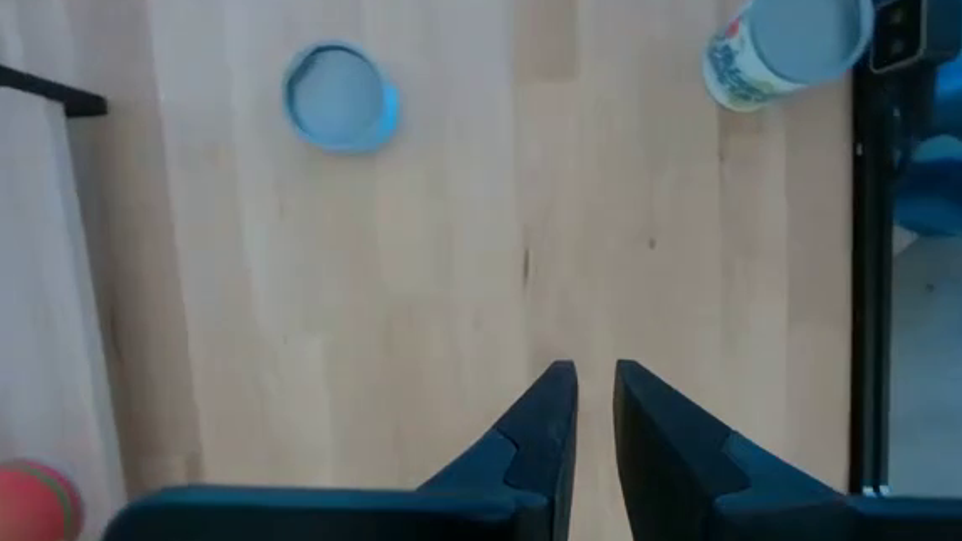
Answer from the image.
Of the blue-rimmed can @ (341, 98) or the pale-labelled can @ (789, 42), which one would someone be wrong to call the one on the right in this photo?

The blue-rimmed can

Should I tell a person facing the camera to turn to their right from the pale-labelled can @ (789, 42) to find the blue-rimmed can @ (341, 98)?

Yes

